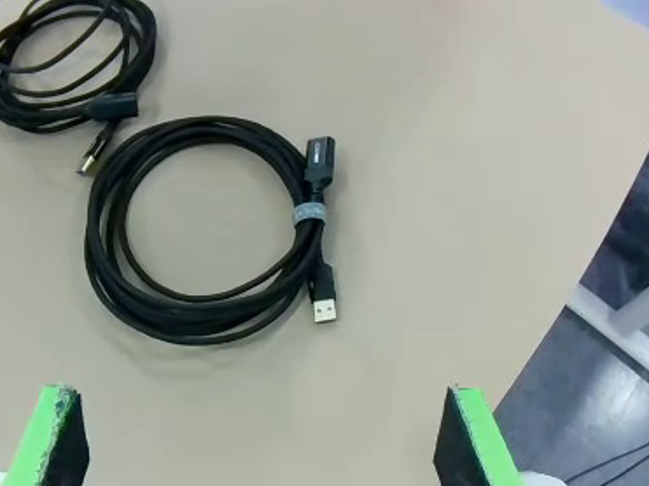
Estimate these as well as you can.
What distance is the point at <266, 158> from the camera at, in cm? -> 39.8cm
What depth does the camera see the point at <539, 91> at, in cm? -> 43.1cm
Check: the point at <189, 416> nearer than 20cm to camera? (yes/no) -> No
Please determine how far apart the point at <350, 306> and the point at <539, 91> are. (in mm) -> 213mm
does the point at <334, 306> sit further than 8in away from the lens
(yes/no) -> Yes
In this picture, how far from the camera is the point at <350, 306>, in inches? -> 14.4in
